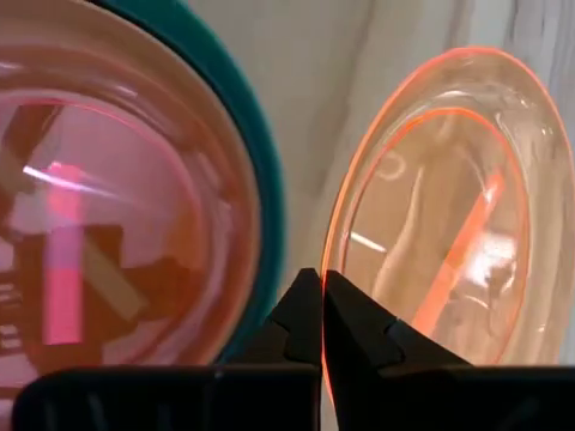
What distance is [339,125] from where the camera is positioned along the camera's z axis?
0.263 m

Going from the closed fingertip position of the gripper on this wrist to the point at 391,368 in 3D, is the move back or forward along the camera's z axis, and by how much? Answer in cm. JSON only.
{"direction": "back", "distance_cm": 4.9}

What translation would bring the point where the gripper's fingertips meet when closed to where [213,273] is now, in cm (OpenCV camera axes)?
(-4.6, 0.9, 7.9)

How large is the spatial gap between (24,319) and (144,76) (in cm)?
11.8

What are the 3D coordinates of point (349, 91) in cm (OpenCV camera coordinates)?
(4.3, -8.5, 26.9)

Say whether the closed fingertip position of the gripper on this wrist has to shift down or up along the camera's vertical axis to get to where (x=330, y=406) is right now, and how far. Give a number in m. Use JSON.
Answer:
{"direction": "down", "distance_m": 0.100}

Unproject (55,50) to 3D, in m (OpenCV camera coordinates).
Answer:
(-0.098, -0.070, 0.164)

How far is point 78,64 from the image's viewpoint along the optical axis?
16.8 centimetres

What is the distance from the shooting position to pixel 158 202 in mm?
186

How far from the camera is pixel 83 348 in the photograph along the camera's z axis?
0.173 m

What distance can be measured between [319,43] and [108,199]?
6.74 inches

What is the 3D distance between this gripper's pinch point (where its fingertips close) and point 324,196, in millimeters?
147

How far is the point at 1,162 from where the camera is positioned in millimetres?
165

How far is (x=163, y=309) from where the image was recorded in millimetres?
184

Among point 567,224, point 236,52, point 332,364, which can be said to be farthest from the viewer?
point 567,224

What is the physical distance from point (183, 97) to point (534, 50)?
0.355 m

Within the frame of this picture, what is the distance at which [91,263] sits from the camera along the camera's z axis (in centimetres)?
17.7

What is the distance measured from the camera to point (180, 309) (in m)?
0.185

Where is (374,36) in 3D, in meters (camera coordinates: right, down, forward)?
(0.063, -0.131, 0.283)

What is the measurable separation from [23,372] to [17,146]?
97 mm

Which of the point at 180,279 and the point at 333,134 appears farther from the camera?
the point at 333,134

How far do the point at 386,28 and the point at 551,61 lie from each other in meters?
0.206

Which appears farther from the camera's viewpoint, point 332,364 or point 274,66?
point 274,66

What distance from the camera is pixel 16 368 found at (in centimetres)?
16.4

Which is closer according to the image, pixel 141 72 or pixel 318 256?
pixel 141 72

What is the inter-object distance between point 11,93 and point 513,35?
1.292 feet

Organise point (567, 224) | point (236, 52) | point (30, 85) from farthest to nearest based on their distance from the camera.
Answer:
point (567, 224), point (236, 52), point (30, 85)
